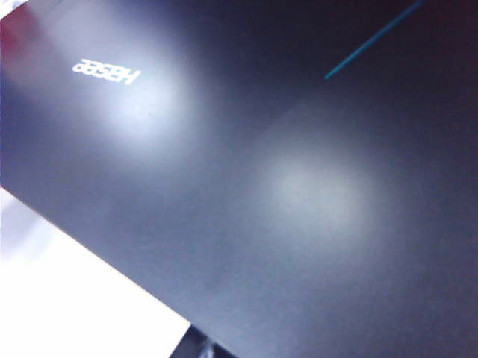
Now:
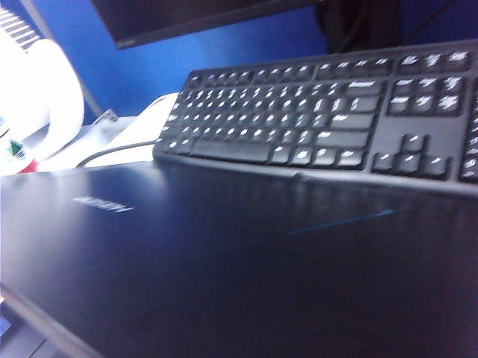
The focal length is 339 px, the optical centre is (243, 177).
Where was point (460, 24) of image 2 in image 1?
out of view
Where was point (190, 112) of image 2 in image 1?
out of view
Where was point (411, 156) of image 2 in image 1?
out of view
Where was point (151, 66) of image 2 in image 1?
out of view
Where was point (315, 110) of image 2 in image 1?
out of view
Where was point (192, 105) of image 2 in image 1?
out of view
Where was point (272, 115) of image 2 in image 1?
out of view
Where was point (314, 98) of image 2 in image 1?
out of view
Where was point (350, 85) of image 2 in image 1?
out of view
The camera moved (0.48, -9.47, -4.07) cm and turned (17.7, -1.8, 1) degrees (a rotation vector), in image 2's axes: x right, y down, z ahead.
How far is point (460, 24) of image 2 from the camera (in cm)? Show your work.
Same point in image 1: out of view, so can't triangulate
Depth by eye: about 37.2 cm
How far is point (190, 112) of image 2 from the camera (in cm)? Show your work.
Same point in image 1: out of view, so can't triangulate
Depth by eye: about 45.1 cm
